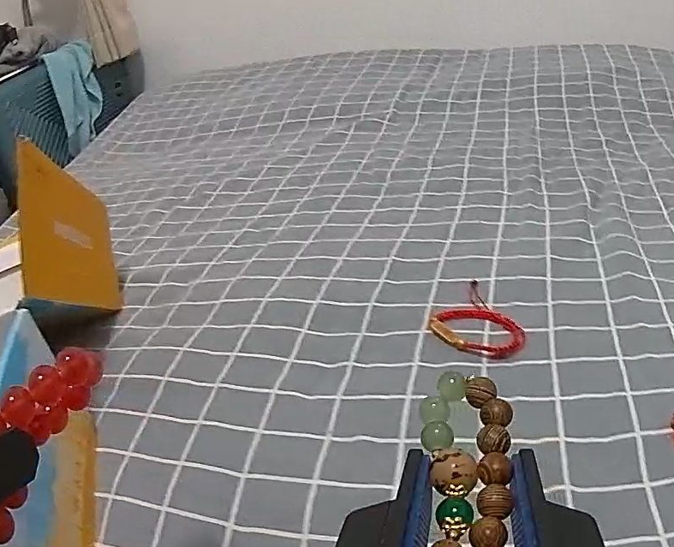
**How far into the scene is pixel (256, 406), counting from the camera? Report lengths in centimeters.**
37.0 cm from the camera.

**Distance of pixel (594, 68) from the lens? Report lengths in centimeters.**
I'd say 86.3 cm.

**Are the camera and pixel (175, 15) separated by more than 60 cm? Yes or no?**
Yes.

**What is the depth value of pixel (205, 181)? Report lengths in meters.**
Its depth is about 0.802 m.

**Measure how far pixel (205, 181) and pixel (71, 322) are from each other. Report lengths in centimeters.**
roughly 33.9 cm

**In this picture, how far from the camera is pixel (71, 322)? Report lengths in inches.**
It's about 21.0 in away.

